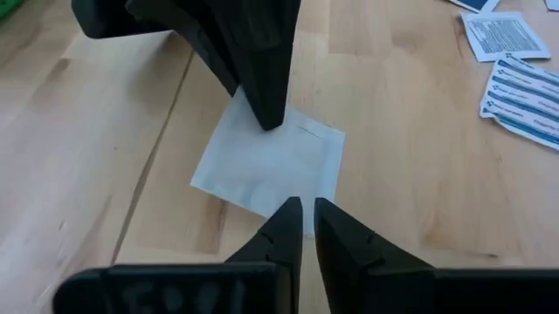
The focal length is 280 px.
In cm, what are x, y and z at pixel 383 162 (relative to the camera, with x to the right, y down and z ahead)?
(5.2, 0.2, 14.5)

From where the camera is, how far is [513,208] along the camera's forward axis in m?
0.132

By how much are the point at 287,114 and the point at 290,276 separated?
10.5 cm

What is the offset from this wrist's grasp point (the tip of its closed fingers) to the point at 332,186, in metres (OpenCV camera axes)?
(0.014, -0.006, 0.028)

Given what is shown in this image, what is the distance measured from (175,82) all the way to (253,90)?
0.247 feet

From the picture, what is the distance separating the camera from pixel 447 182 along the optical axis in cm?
13.9

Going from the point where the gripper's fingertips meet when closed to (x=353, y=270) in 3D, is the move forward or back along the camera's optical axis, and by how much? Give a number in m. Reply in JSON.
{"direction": "back", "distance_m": 0.046}

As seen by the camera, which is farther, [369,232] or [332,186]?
[332,186]

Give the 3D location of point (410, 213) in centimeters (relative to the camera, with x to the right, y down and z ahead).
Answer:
(6.0, 2.5, 13.1)

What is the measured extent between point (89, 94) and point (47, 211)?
0.241 feet

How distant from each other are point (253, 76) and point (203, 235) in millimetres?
73

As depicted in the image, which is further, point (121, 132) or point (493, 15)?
point (493, 15)

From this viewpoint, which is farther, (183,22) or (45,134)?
(45,134)

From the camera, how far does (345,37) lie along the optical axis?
19.4 centimetres

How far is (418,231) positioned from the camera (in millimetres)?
127

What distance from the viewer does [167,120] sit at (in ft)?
0.519

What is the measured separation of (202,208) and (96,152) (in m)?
0.068

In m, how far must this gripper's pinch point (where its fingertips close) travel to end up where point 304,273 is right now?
0.030

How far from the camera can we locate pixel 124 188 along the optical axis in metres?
0.138

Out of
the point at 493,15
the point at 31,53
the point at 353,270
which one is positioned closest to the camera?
the point at 353,270

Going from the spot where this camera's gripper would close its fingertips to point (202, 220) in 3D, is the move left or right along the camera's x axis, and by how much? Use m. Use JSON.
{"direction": "left", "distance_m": 0.047}

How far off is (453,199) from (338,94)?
0.083 meters

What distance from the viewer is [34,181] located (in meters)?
0.139

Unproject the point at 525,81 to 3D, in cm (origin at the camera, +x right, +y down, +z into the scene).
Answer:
(15.0, -4.8, 17.3)

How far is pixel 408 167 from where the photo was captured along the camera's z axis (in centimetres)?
14.4

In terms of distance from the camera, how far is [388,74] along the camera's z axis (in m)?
0.176

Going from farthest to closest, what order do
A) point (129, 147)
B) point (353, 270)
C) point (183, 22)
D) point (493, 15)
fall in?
point (493, 15) > point (129, 147) > point (183, 22) > point (353, 270)
